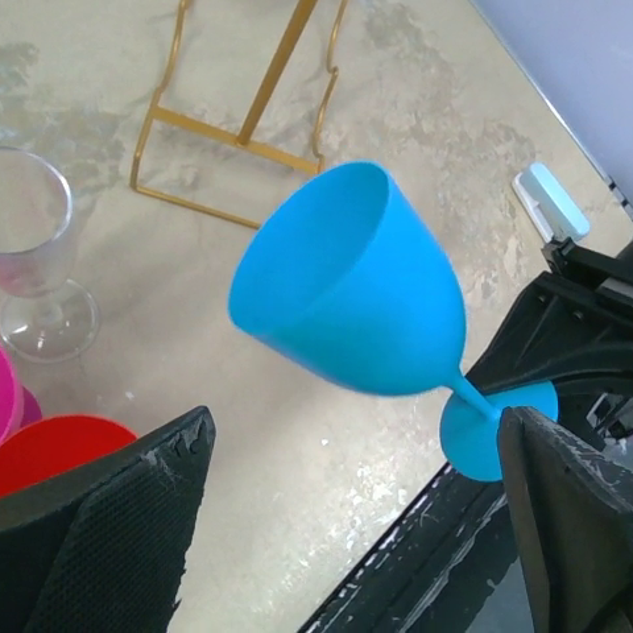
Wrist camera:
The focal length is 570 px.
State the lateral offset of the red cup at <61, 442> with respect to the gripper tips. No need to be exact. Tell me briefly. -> My estimate is 0.16 m left.
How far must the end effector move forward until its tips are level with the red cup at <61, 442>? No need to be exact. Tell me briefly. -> Looks like 0.07 m.
